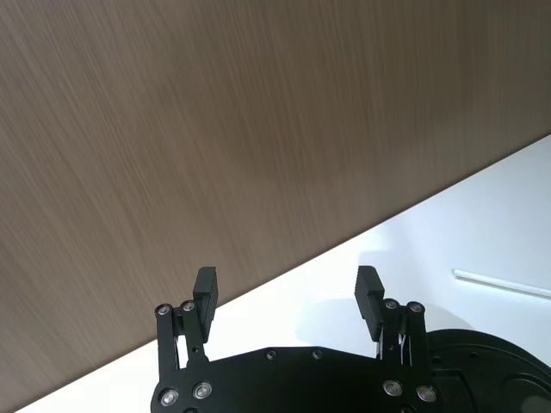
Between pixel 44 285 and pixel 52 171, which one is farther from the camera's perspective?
pixel 44 285

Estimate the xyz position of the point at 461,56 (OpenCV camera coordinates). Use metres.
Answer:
(0.259, -0.210, 0.464)

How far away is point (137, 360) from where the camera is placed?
1.220ft

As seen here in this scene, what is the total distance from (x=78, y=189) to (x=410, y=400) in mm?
319

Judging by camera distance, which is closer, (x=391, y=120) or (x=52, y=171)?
(x=52, y=171)

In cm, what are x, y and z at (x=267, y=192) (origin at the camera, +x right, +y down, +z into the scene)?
(-0.9, -1.9, 40.2)

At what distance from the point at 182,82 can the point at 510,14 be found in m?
0.478

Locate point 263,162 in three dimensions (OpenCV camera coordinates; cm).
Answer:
(-1.3, -5.3, 38.8)

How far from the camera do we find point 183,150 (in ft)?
1.135

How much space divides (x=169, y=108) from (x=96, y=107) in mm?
63

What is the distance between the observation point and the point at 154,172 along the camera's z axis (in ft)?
1.117

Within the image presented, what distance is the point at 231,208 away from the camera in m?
0.388

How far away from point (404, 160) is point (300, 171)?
0.167 m

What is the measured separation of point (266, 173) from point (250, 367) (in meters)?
0.295

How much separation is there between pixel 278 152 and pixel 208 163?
0.083 meters

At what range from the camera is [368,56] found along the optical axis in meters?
0.404

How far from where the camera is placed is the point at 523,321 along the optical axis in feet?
0.947

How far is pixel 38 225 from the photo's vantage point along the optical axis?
30.9 centimetres

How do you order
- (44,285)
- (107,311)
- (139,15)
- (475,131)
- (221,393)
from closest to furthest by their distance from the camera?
(221,393) < (139,15) < (44,285) < (107,311) < (475,131)

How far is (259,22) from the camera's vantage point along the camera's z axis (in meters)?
0.340

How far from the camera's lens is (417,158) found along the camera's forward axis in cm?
49.0

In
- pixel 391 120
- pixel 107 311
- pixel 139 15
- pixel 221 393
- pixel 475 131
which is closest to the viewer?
pixel 221 393

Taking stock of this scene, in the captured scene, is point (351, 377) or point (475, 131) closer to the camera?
point (351, 377)
